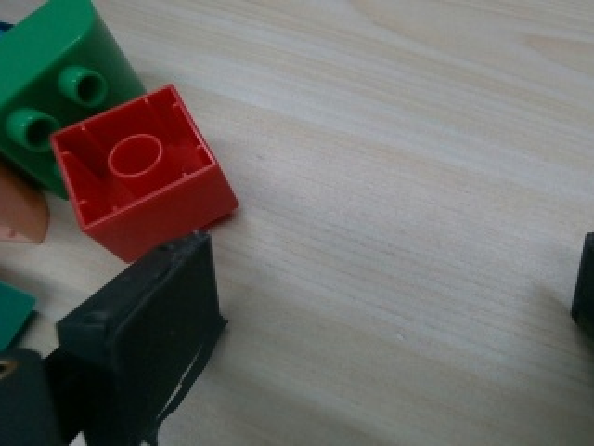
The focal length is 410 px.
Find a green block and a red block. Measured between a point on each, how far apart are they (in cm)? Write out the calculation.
Green block: at (51, 75), depth ≈ 9.8 cm
Red block: at (143, 177), depth ≈ 9.3 cm
Difference across the image ≈ 3.6 cm
Depth difference = 9.8 − 9.3 = 0.5 cm
Straight-line distance = √(difference across the image² + depth difference²) = √(3.6² + 0.5²) = 3.6 cm
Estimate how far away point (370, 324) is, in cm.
9.9
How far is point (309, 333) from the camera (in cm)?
9.8
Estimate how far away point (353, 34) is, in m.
0.149
